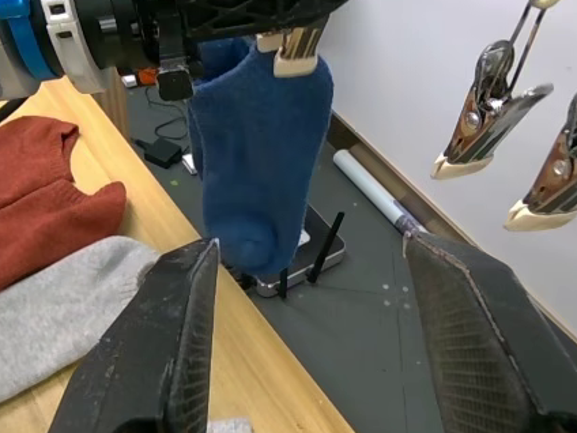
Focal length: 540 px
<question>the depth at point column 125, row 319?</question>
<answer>~2.9 inches.</answer>
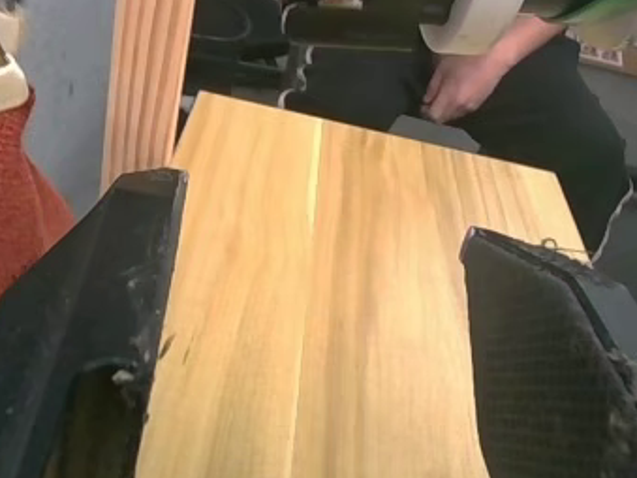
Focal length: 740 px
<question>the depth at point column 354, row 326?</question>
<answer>~16.2 inches.</answer>
